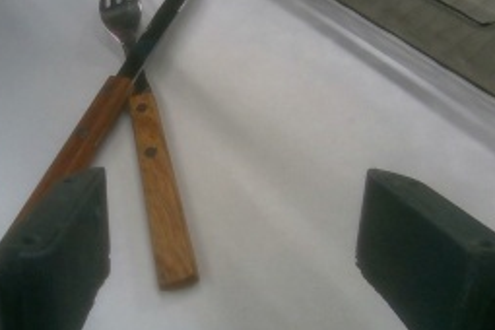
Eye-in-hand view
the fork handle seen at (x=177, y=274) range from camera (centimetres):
16.2
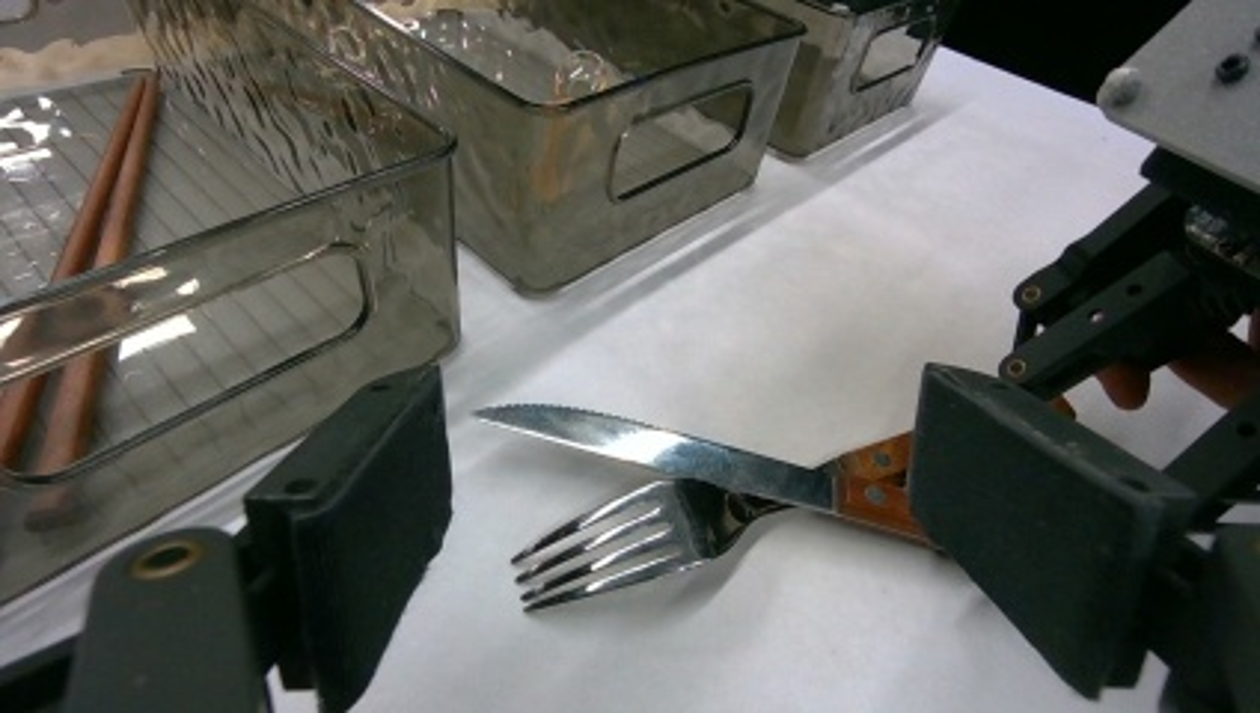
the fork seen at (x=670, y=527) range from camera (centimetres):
16.9
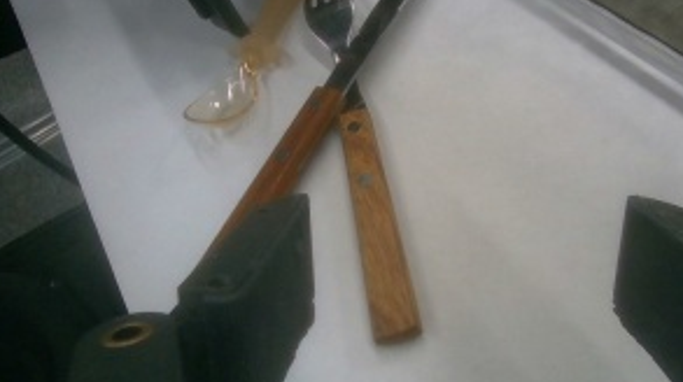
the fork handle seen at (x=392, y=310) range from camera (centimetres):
16.5
